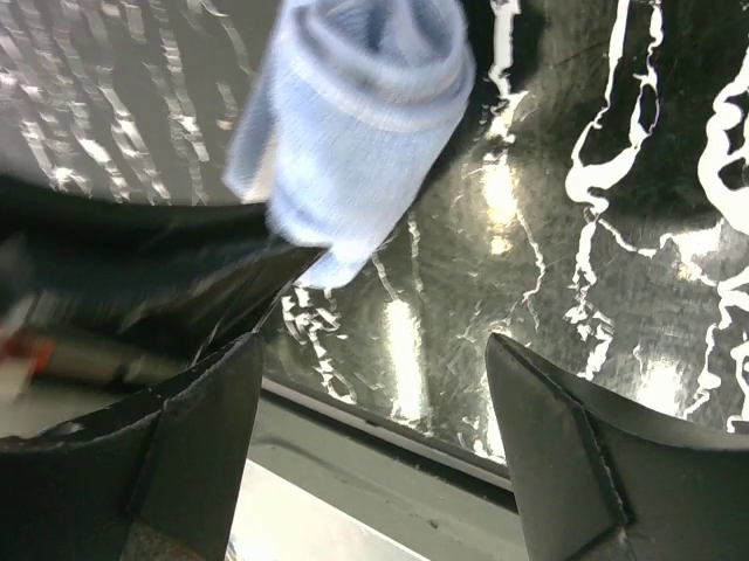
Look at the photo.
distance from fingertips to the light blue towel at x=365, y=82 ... 3 inches.
